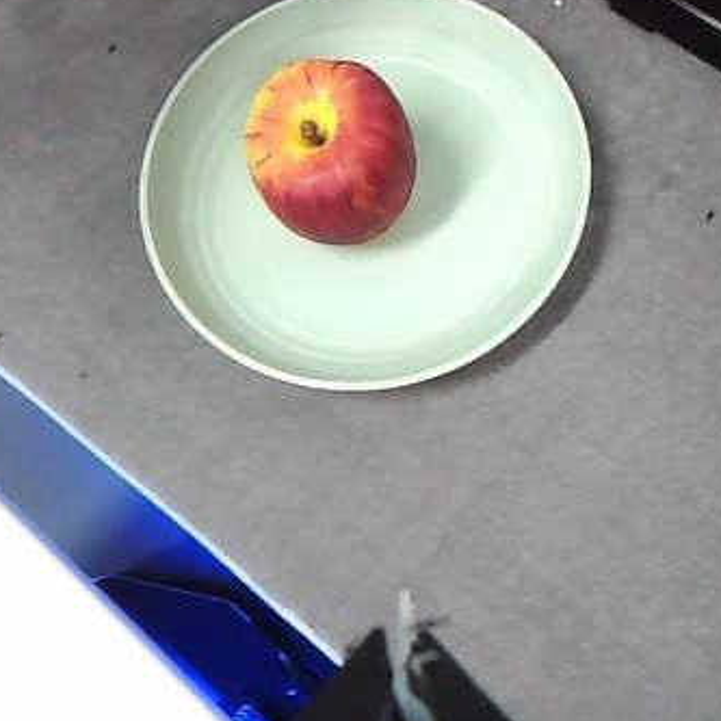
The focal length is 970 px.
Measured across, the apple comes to 7 cm.
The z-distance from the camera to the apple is 39 cm.
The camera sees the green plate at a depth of 43 cm.
